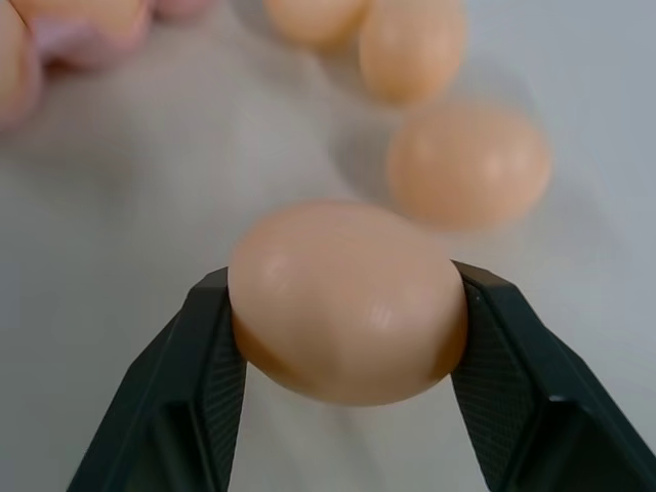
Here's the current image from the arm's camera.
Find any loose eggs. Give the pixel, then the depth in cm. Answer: [346, 299], 7.1 centimetres
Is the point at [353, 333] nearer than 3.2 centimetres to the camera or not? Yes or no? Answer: No.
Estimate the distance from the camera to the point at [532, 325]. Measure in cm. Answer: 6.7
